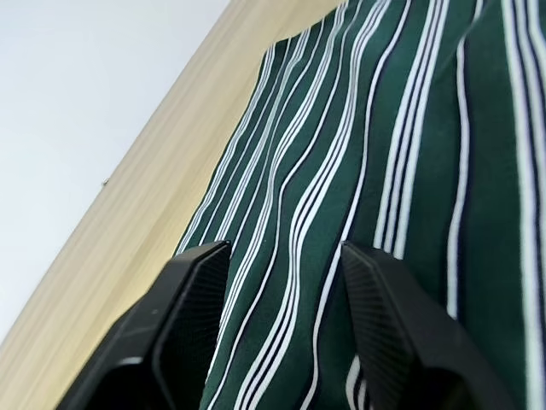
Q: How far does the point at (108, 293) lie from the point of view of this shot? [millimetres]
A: Looks like 291mm.
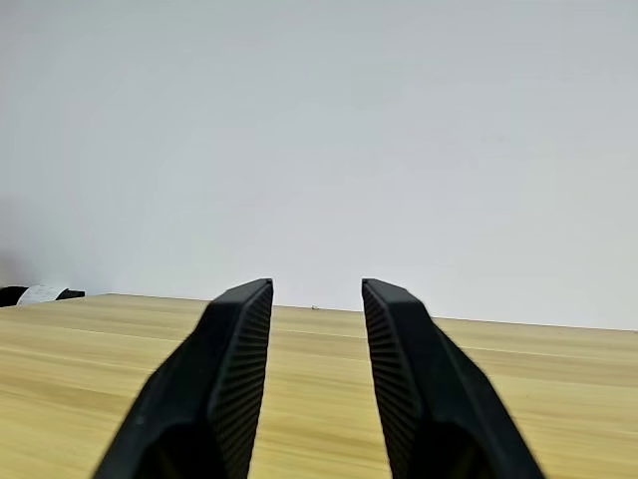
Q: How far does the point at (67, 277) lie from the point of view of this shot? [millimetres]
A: Looks like 909mm.
